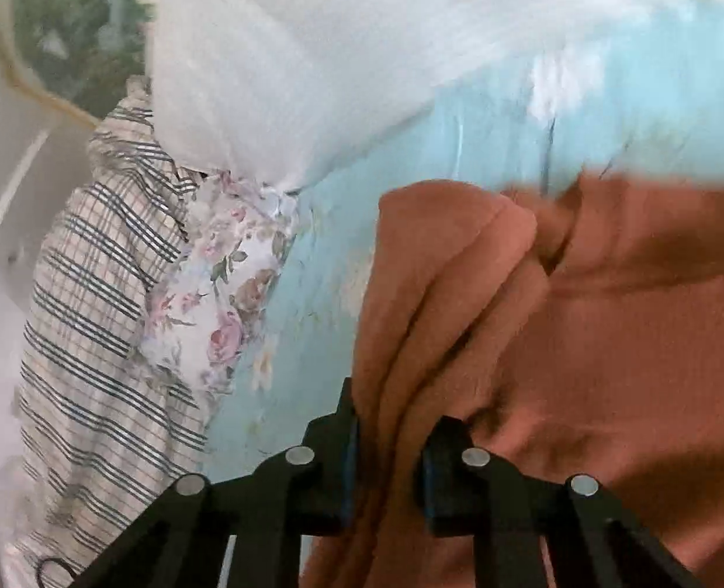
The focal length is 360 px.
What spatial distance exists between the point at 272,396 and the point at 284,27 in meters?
0.41

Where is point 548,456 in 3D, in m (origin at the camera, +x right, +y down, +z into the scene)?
(0.071, 0.063, 0.115)

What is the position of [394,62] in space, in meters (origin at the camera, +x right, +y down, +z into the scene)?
(0.025, -0.197, 0.260)

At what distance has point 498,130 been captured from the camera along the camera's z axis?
0.729ft

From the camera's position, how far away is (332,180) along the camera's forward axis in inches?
17.79

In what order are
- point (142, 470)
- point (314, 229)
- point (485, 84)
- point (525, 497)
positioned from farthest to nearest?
point (142, 470), point (314, 229), point (485, 84), point (525, 497)

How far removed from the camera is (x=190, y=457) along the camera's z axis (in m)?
0.59

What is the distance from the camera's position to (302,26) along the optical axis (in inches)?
9.64

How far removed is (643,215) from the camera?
115 millimetres

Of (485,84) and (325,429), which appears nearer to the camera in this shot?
(325,429)

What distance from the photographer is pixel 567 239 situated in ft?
0.46

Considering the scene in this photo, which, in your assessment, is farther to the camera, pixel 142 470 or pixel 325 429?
pixel 142 470

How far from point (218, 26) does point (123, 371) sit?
615mm

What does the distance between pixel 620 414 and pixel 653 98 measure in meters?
0.17

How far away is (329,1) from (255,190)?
1.427 ft

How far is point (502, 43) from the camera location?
0.659 ft

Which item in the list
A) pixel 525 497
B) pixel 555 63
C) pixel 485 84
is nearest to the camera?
pixel 525 497

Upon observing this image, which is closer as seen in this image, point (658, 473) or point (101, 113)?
point (658, 473)

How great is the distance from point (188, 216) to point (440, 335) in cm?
71.8

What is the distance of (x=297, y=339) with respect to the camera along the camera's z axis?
0.41 metres

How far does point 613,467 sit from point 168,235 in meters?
0.76

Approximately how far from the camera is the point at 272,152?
473mm

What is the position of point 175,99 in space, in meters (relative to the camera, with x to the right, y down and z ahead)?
(-0.275, -0.280, 0.414)
